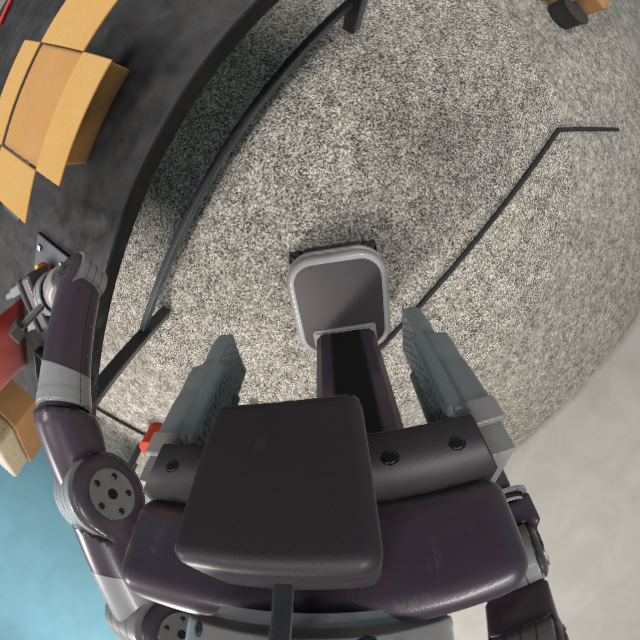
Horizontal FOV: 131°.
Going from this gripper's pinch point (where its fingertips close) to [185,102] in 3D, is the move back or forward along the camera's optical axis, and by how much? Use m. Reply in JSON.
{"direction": "forward", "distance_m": 0.152}

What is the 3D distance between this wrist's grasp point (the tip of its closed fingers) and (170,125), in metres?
0.429

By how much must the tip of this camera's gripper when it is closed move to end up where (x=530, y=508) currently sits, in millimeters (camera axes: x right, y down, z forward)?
(310, 264, 105)

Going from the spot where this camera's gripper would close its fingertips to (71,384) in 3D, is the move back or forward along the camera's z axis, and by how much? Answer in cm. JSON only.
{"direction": "forward", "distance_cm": 4.2}

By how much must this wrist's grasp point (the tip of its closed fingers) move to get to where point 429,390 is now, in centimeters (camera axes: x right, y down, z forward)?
(4.7, 1.7, -4.8)

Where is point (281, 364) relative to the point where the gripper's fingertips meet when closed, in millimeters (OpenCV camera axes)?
(-219, 241, 1418)

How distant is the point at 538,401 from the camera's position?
1.836 meters

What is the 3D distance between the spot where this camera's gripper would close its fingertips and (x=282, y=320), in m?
1.295

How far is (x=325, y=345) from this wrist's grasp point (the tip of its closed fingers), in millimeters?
940

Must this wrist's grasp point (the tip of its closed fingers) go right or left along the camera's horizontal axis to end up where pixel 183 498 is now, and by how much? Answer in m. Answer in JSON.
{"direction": "left", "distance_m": 0.035}

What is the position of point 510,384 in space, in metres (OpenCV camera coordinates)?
(1.410, 0.477, 1.710)

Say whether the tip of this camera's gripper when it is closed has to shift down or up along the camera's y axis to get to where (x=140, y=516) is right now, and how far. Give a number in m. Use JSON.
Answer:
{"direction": "down", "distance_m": 0.039}

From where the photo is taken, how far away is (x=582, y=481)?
4.364 ft

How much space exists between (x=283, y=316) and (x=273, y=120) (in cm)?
94.6

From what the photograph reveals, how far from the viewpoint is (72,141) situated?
20.3 cm

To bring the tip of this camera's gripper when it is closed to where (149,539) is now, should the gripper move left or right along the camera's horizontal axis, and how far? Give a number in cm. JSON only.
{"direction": "left", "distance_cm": 4.1}

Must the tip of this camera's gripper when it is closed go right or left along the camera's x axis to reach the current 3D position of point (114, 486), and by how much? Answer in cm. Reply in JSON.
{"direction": "left", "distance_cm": 19.5}

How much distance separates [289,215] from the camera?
1184 millimetres

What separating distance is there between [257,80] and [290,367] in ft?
4.870

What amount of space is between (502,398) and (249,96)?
2.464 meters
